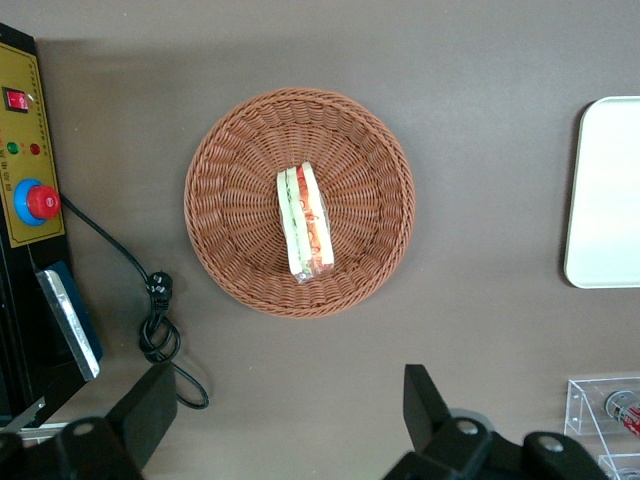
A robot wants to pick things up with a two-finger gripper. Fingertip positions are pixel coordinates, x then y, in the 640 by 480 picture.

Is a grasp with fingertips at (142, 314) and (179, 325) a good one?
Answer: Yes

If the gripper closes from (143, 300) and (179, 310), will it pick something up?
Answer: Yes

